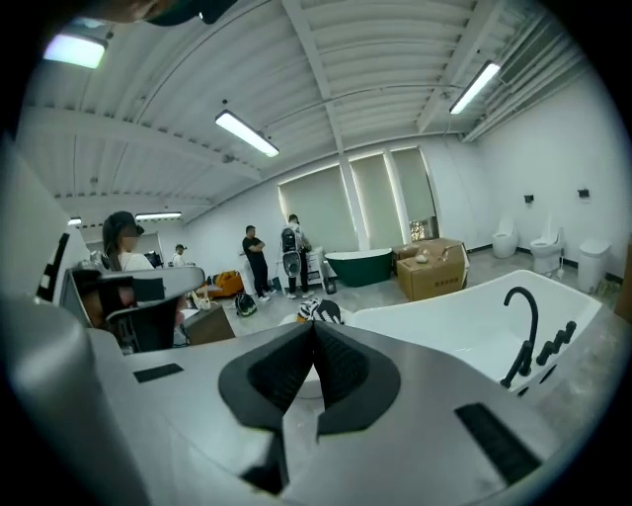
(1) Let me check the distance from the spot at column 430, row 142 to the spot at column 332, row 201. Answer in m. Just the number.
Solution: 2.57
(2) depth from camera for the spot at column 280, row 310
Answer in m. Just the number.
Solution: 2.36
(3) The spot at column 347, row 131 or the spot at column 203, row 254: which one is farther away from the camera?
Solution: spot at column 203, row 254
